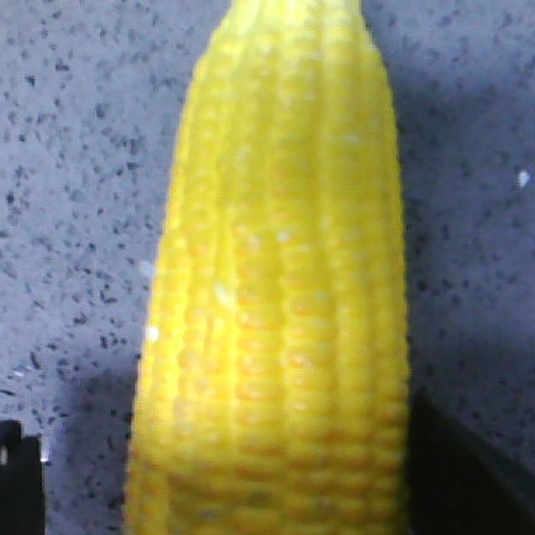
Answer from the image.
<question>the corn at (266, 494) less than 0.94 cm from the end effector fingertips</question>
<answer>no</answer>
